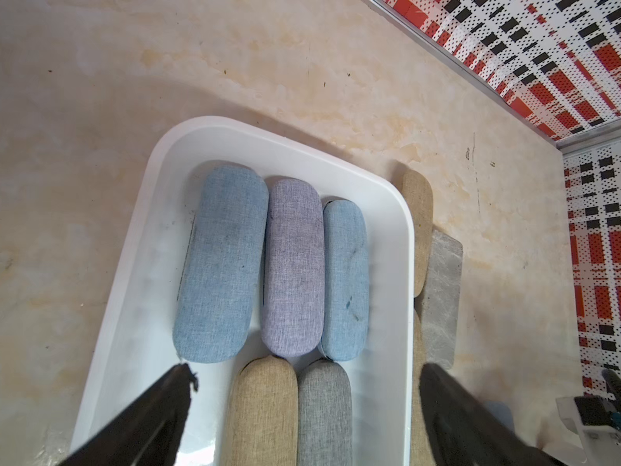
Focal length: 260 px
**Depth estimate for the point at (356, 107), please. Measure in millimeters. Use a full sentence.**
In camera coordinates, the point at (356, 107) has a depth of 366 millimeters.

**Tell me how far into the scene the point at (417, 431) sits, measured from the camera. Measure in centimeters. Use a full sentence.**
The camera sees the point at (417, 431) at a depth of 26.0 centimeters.

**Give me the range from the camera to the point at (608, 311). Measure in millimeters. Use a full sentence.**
The distance between the lens and the point at (608, 311) is 598 millimeters.

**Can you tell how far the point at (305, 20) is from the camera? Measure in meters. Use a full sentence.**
The depth of the point at (305, 20) is 0.342 meters.

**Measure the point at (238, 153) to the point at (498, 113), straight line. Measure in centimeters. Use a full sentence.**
Taking depth into account, the point at (238, 153) and the point at (498, 113) are 58.0 centimeters apart.

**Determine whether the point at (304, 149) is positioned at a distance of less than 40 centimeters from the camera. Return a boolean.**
True

